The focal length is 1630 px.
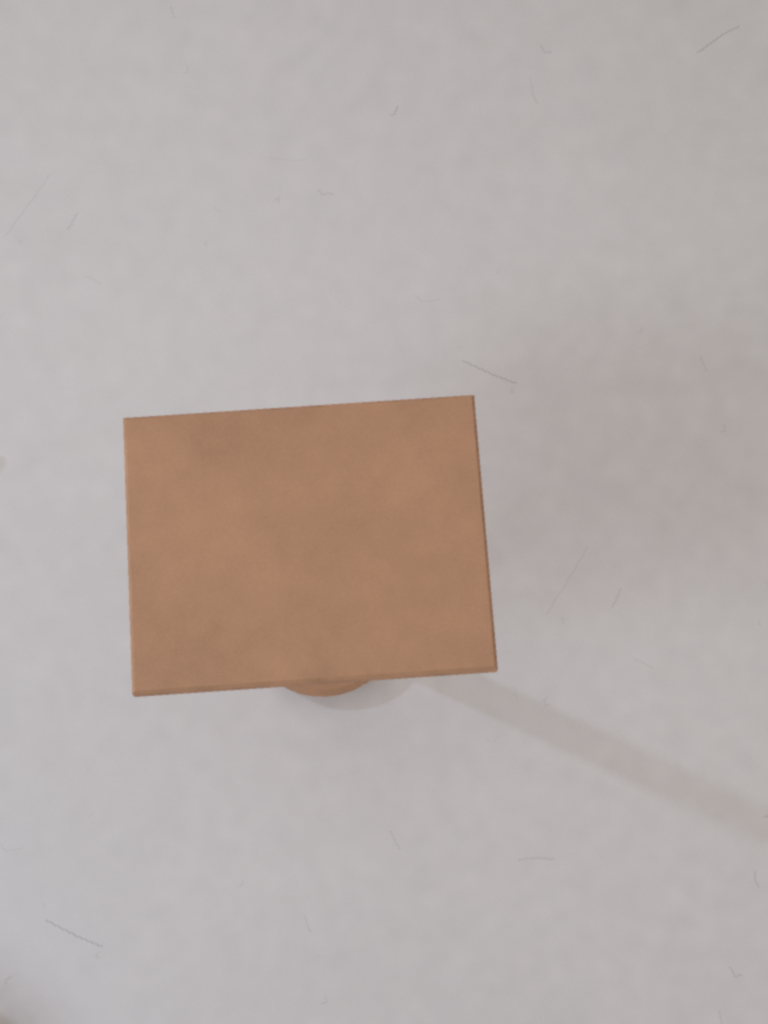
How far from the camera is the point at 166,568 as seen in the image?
0.511 meters

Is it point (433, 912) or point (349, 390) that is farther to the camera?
point (349, 390)

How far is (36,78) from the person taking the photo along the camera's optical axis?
71.3cm

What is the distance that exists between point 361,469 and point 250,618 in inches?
2.33

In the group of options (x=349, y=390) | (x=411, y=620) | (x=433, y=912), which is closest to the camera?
(x=411, y=620)

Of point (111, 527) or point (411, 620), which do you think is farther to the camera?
point (111, 527)

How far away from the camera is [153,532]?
514 mm

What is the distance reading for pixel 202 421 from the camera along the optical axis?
1.715 feet

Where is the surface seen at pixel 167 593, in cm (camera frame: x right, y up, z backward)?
(-6.8, -2.6, -50.9)

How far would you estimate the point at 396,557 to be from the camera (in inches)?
20.17

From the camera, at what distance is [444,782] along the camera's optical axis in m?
0.642

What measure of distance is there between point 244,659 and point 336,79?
12.42 inches

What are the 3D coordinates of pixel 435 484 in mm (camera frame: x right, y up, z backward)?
(16, 9, -518)

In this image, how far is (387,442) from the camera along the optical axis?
20.52 inches

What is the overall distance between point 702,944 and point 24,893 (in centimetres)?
26.3

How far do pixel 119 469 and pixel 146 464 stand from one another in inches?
6.13

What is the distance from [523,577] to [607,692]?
5.7cm

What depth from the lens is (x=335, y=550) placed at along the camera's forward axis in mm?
513

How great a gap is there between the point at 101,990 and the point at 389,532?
235 millimetres

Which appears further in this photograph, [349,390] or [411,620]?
[349,390]

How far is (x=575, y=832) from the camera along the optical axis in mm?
637

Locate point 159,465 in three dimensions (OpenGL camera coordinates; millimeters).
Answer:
(-72, 15, -519)

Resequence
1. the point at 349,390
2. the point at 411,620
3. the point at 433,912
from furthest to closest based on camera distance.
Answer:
the point at 349,390, the point at 433,912, the point at 411,620
